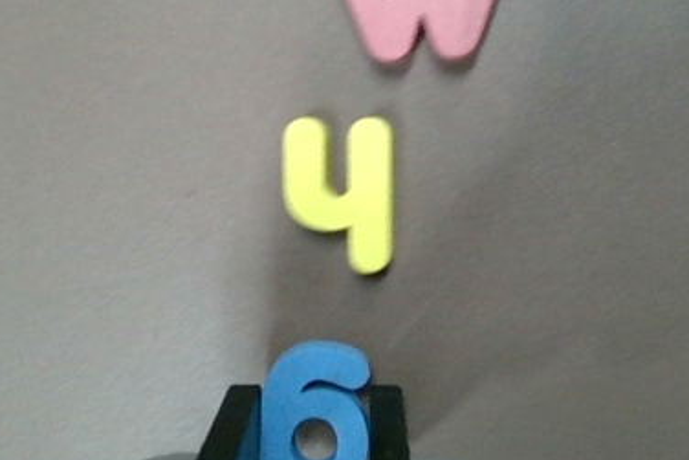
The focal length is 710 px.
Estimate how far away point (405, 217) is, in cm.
16.1
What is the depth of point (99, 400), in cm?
17.5
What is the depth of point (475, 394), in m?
0.16
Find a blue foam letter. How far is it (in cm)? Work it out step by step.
Pixel: (312, 382)
Opposite edges: (263, 419), (366, 421)
Apparent size = sqrt((366 - 263)^2 + (421 - 419)^2) = 103 px
Real size: about 2.2 cm
Depth = focal length * real size / apparent size = 710 * 2.2 / 103 = 15.2 cm
